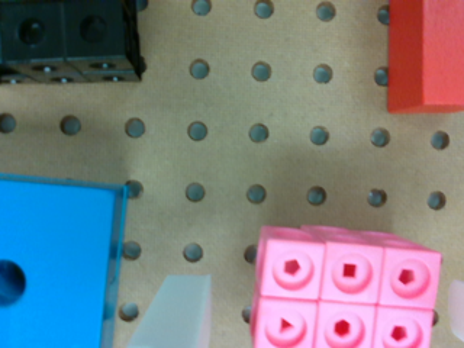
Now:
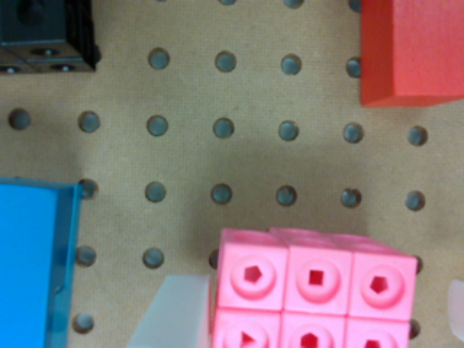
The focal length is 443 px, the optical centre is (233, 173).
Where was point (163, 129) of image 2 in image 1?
[202, 134]
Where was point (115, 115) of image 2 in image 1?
[159, 121]
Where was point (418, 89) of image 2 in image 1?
[443, 98]
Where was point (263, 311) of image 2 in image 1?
[301, 301]
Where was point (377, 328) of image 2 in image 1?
[404, 315]
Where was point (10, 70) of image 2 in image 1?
[64, 80]
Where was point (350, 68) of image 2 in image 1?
[377, 77]
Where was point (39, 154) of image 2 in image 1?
[90, 157]
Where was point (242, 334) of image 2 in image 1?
[282, 320]
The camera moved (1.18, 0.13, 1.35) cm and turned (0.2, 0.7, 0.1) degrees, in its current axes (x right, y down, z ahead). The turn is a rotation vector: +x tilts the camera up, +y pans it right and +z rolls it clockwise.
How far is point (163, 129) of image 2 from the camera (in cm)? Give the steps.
Same point in image 1: (202, 134)
Lens distortion: small
Without the rotation = (202, 134) rotated by (-0.2, -0.7, -0.1) degrees = (196, 136)
Parallax in x = 196 - 163 = 33 px
Pixels from centre = 196 - 233 = -37 px
Depth = (focal length · move right - pixels from centre · move ahead) / parallax = (443 · 1.18 - (-37) · 1.35) / 33 = (522.74 - (-49.95)) / 33 = 572.69 / 33 = 17.4 cm
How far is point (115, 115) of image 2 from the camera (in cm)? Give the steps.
Same point in image 1: (159, 121)
Lens distortion: small
Without the rotation = (159, 121) rotated by (-0.2, -0.7, -0.1) degrees = (153, 123)
Parallax in x = 153 - 115 = 38 px
Pixels from centre = 153 - 233 = -80 px
Depth = (focal length · move right - pixels from centre · move ahead) / parallax = (443 · 1.18 - (-80) · 1.35) / 38 = (522.74 - (-108)) / 38 = 630.74 / 38 = 16.6 cm
